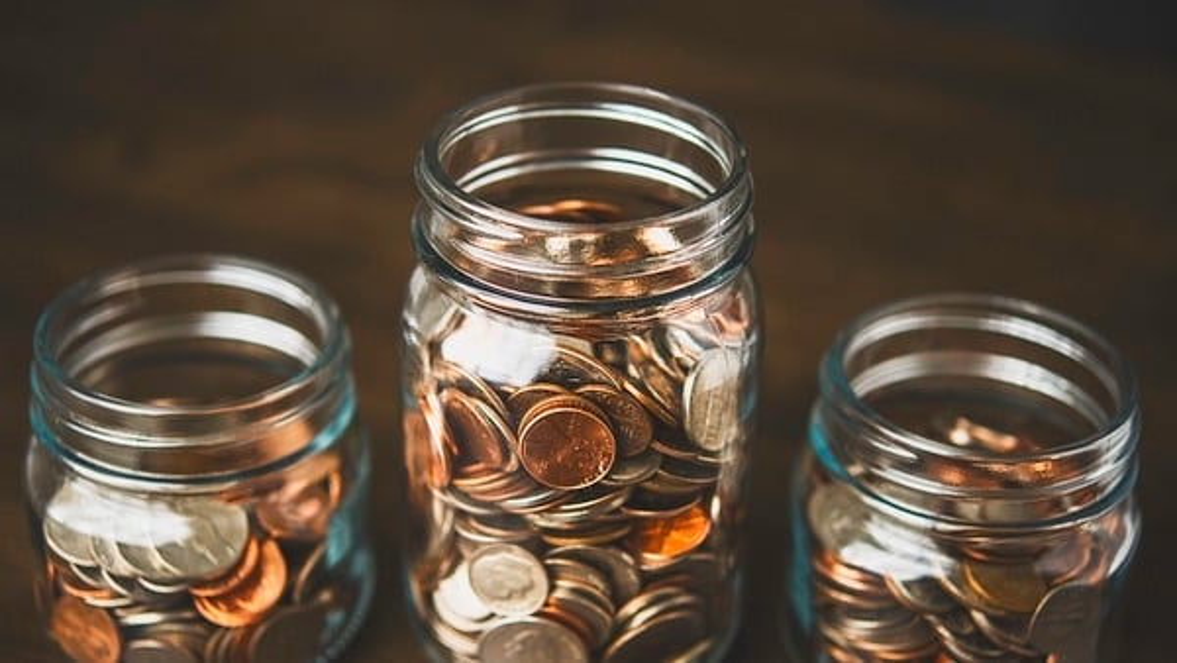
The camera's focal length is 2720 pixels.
- Next: overall length of the tarnished coin at (713, 399).
- It comes to about 2.1 centimetres.
- Next: overall length of the jar rim at (563, 240).
- It comes to about 6.5 centimetres.
- What gripper opening do I need for the shiny gold-colored coin at (567, 448)?
- 1.9 centimetres, roughly.
- How much distance lies between the jar rim at (563, 240) and the tarnished coin at (713, 399), point to point?
- Looks like 4.9 centimetres.
- So how far away from us is the shiny gold-colored coin at (567, 448) in this picture?
- Roughly 52.9 centimetres.
